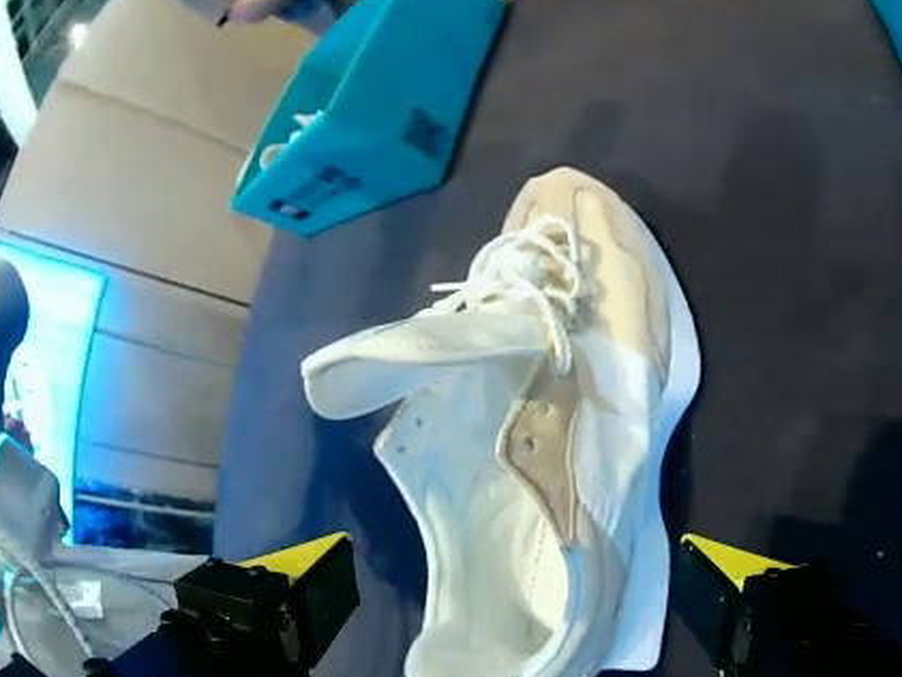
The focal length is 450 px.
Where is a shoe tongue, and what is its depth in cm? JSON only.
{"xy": [465, 343], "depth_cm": 13.4}
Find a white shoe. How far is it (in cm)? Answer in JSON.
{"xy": [545, 382], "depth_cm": 16.1}
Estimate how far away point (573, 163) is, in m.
0.309
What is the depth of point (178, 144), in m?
1.290
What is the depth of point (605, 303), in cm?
19.9
